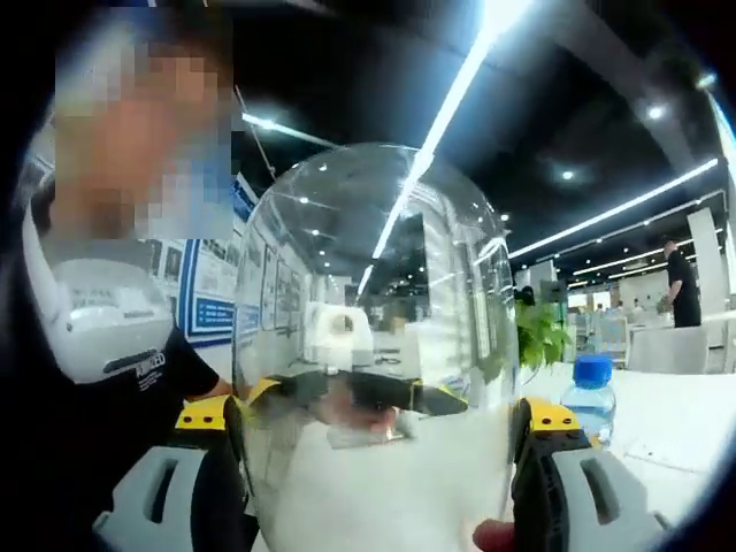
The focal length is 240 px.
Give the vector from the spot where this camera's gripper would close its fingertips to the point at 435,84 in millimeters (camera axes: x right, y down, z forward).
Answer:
(482, -1753, 1404)

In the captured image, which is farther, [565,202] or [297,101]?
[565,202]

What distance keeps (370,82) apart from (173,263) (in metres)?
2.130

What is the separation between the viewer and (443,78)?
4.773 ft

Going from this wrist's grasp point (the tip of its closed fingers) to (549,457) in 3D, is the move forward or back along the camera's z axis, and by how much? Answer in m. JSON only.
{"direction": "back", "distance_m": 0.081}

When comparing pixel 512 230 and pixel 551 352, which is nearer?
pixel 551 352

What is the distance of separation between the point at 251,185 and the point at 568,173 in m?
4.090

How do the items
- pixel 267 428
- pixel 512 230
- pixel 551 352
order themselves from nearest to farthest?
1. pixel 267 428
2. pixel 551 352
3. pixel 512 230

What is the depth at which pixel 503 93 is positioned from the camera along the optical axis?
4.875 ft

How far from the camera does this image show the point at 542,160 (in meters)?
2.180

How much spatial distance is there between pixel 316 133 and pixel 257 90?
868mm

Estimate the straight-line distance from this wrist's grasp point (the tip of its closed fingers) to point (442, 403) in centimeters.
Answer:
6.1

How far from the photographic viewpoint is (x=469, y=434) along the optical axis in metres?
0.067

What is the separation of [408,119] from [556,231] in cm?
340.4

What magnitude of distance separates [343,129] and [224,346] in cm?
256.4

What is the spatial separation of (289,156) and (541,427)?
3.148m

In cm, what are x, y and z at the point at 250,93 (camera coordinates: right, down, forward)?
(-118.9, -176.3, 151.9)

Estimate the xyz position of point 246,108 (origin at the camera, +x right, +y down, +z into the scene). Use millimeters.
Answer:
(-1306, -1735, 1701)

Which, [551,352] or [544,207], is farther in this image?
[544,207]

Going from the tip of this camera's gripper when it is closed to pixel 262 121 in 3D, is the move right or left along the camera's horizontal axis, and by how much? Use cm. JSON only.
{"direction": "left", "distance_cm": 94.6}

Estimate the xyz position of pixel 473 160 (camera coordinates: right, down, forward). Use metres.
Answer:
(1.150, -1.472, 2.511)

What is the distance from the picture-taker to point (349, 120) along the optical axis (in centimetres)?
204.3

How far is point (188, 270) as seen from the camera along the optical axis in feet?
4.765

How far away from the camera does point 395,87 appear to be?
5.323 ft

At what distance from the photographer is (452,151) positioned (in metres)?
2.434

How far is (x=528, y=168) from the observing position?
7.814ft

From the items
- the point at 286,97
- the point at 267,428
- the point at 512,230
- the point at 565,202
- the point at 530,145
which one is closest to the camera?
the point at 267,428
